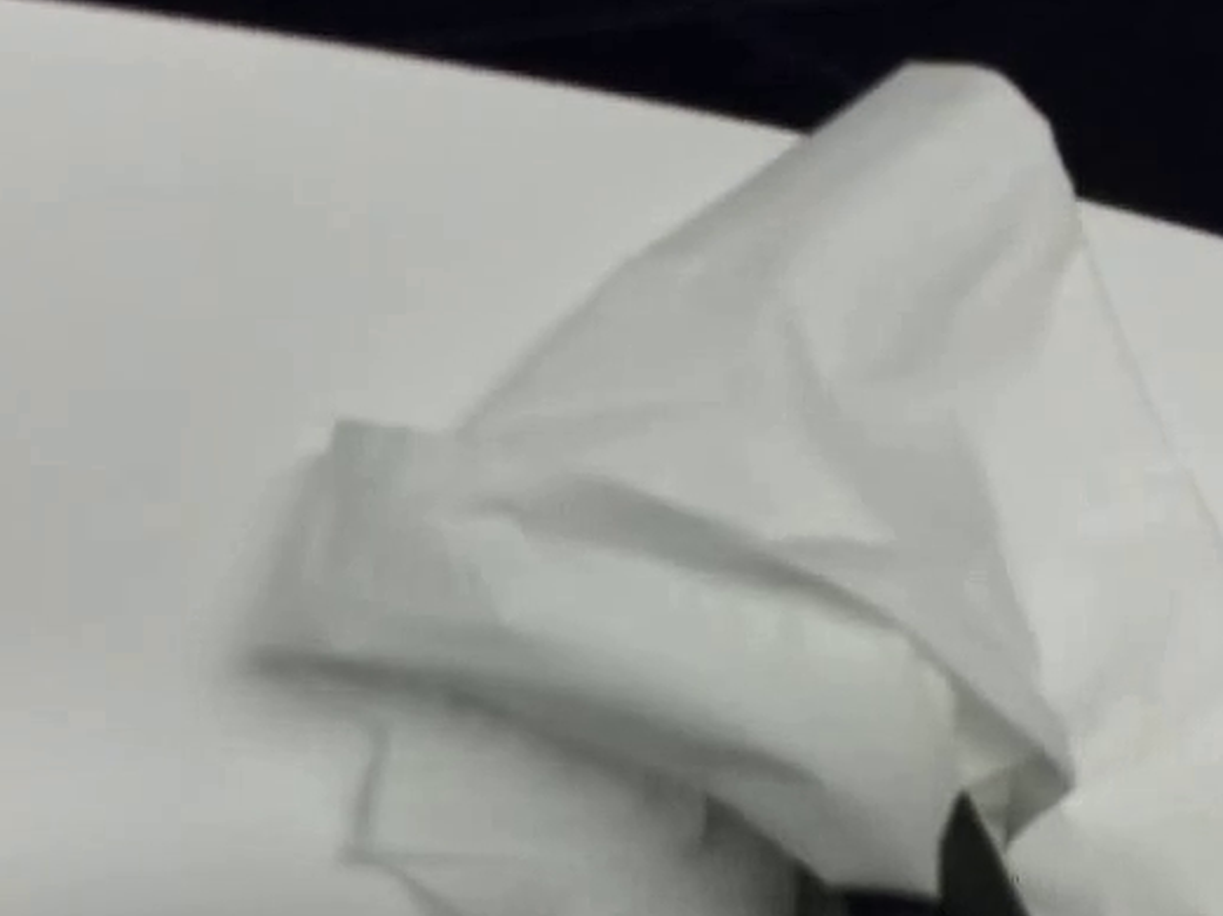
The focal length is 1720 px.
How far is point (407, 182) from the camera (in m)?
0.162
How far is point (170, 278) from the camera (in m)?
0.157
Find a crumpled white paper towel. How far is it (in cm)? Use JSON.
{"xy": [745, 499], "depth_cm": 15.8}
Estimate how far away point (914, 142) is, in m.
0.174
